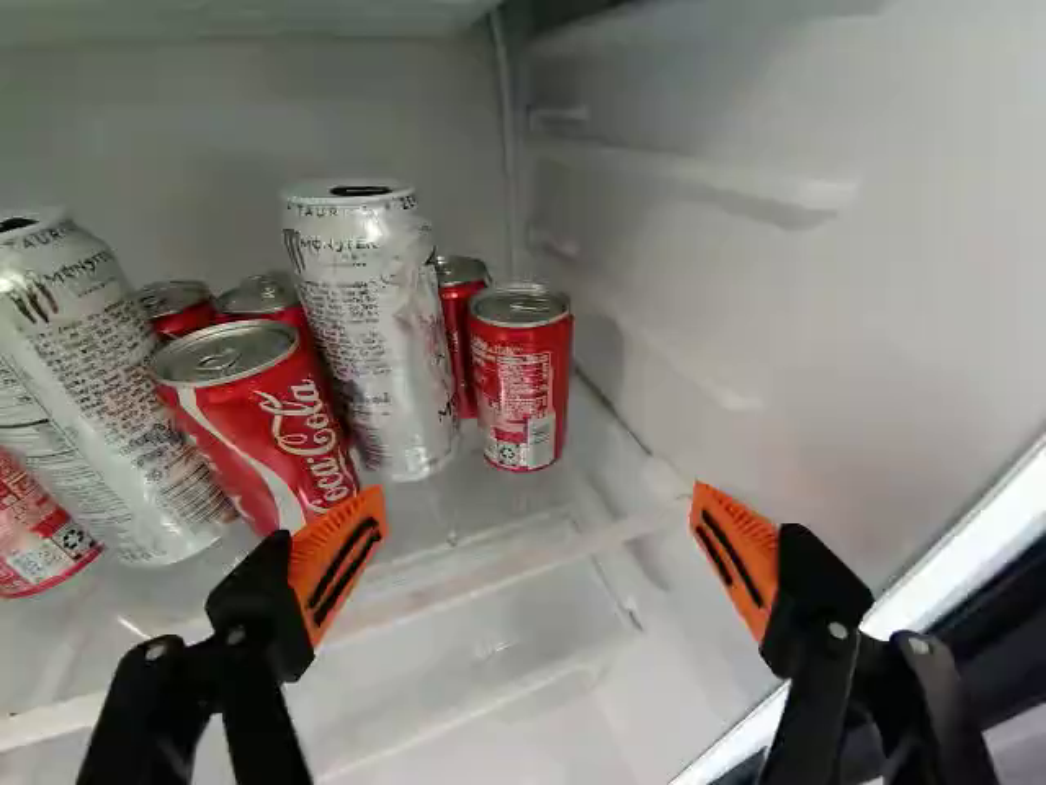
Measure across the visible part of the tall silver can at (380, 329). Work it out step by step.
Real span ≈ 6.0 cm
Edges: (317, 339), (443, 321)
Apparent span = √((443 - 317)² + (339 - 321)²) = 127 px
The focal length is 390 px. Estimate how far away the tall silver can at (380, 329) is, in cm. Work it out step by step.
Distance = focal length · real span / apparent span = 390 · 6.0 / 127 = 18.4 cm
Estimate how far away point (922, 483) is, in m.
0.125
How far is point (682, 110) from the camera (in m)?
0.176
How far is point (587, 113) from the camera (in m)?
0.242
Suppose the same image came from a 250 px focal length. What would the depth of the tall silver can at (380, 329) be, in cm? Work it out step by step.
Distance = focal length · real span / apparent span = 250 · 6.0 / 127 = 11.8 cm
